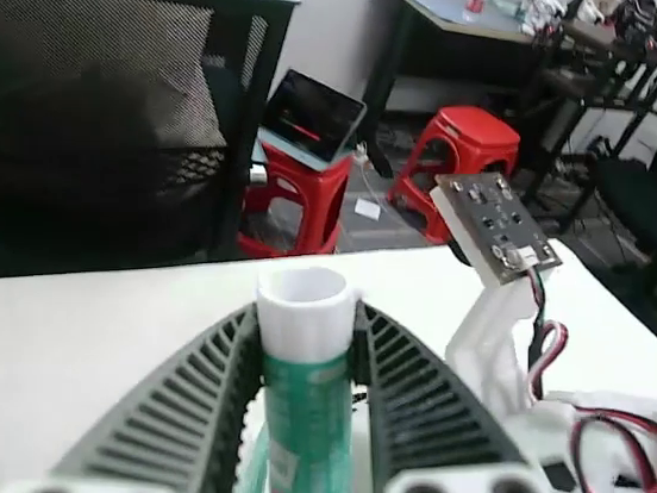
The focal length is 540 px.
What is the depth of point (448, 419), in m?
0.091
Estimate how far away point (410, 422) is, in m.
0.092
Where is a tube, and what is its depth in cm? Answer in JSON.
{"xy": [304, 404], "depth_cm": 12.0}
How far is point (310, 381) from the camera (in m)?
0.118
